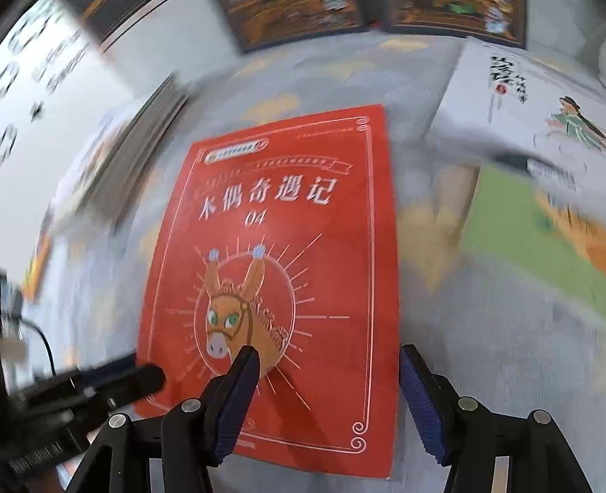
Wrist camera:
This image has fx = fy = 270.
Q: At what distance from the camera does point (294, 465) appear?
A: about 10.3 cm
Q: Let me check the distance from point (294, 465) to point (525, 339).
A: about 13.5 cm
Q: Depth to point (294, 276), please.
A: about 14.2 cm
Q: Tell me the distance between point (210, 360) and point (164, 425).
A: about 8.2 cm
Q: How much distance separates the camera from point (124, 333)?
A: about 18.5 cm
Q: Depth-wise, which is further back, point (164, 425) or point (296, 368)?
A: point (296, 368)
